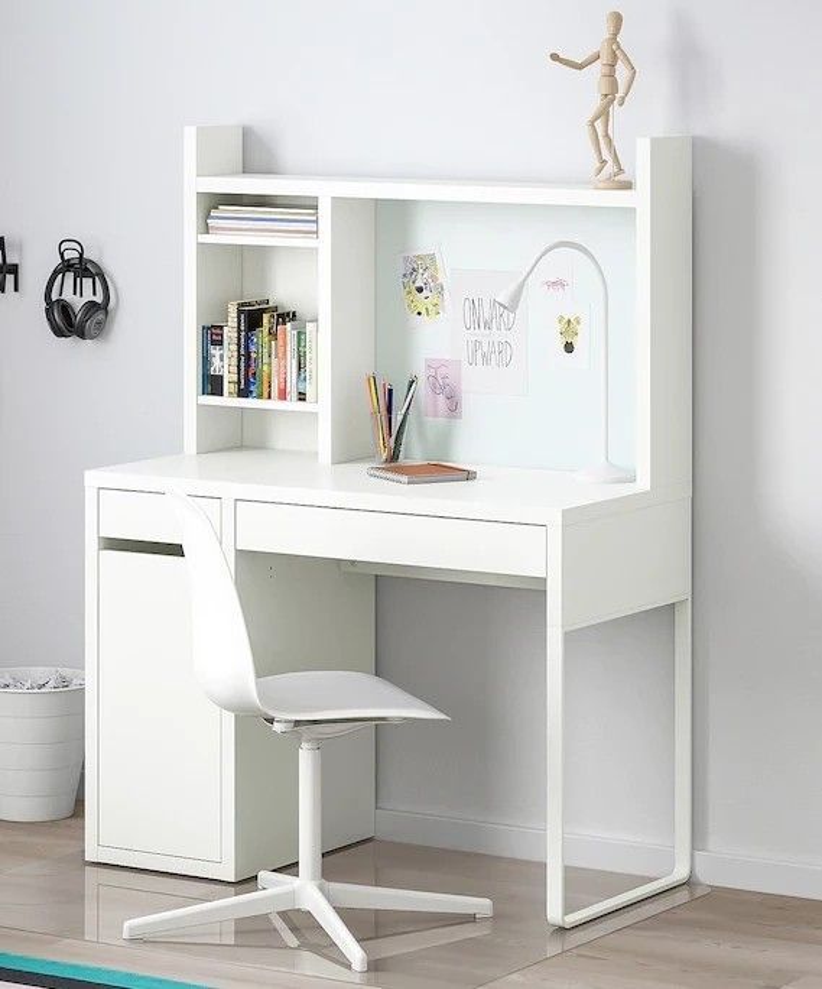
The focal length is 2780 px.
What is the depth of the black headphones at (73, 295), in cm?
625.7
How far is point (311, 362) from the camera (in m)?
5.76
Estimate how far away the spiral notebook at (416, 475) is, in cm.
541.4
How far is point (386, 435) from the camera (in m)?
5.68
